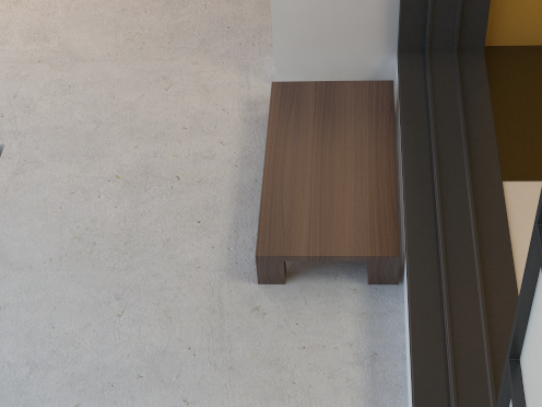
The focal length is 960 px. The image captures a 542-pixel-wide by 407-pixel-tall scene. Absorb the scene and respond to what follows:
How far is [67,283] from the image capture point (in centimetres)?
245

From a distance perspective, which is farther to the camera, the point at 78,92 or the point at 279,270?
the point at 78,92

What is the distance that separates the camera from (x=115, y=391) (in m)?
2.19

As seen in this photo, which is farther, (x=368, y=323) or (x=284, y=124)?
(x=284, y=124)

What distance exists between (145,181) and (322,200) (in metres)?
0.54

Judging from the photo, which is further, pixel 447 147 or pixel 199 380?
pixel 447 147

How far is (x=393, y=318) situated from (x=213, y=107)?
3.20ft

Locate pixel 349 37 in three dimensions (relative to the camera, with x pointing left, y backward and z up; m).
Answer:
(-0.23, -2.88, 0.47)

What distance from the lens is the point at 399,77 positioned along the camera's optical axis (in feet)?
9.10

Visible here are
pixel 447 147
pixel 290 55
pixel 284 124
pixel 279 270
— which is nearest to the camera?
pixel 279 270

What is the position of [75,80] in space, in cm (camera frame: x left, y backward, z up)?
(61, -309, 38)

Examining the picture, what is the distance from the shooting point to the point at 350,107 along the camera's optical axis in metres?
2.75

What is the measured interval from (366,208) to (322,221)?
119mm

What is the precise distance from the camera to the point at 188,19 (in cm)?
331

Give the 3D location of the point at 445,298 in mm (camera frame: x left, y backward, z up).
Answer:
(-388, -2137, -210)

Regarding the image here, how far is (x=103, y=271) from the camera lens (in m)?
2.47

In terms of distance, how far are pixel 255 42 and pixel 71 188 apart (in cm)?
84

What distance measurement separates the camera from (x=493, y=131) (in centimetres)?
257

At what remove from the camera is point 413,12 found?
9.09ft

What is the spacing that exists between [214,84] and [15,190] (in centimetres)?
70

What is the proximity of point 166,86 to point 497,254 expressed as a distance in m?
1.25

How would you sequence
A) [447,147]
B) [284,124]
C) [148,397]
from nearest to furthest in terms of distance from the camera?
[148,397] → [447,147] → [284,124]

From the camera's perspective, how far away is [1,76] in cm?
313
